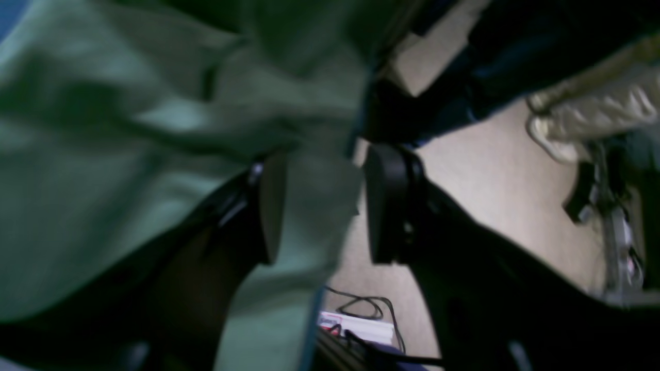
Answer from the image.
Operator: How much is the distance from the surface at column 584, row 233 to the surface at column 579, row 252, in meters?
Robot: 0.114
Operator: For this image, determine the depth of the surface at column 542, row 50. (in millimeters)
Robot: 563
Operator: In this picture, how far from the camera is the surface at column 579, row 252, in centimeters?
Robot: 130.4
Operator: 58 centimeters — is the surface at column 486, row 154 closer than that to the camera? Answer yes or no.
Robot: no
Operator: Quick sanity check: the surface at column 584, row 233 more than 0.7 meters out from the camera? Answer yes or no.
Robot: yes
